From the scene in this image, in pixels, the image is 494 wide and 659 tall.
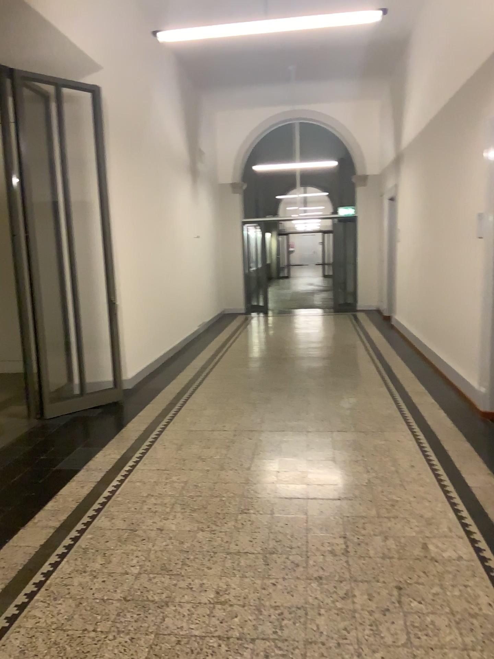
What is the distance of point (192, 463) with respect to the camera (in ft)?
12.7

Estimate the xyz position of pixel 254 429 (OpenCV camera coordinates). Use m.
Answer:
(0.07, 0.89, 4.52)

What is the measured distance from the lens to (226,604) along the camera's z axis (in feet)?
7.68

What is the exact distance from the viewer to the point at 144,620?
7.45 ft

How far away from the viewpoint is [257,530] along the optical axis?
9.63 feet

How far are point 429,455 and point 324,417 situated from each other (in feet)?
3.68

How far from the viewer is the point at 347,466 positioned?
3.74 m

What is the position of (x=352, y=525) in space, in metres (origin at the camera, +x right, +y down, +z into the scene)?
(0.58, 1.10, 2.95)

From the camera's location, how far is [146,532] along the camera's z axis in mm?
2951

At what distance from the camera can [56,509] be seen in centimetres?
324

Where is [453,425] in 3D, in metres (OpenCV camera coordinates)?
(1.67, 0.83, 4.42)

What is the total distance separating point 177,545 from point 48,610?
26.8 inches

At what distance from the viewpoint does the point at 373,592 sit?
2.38m

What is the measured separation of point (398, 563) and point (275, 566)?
0.59 m

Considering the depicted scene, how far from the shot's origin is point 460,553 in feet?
8.73

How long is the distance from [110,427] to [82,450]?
1.76 ft
